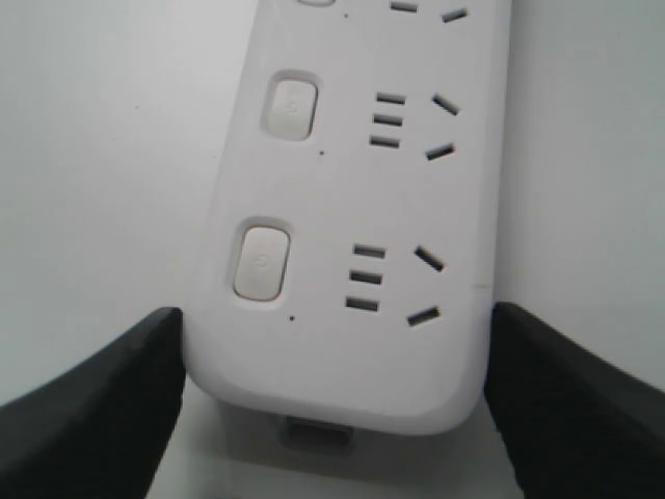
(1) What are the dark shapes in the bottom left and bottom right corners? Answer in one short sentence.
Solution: They are the fingers of the gripper.
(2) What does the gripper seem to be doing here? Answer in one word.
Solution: Grasping
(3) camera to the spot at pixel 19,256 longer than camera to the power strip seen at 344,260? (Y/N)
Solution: Y
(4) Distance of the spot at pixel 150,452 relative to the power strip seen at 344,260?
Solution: 6 cm
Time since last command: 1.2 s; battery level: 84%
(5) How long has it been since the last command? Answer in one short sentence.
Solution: It has been 1.2 s since the last command.
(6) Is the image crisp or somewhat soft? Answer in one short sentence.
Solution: The image is somewhat soft.
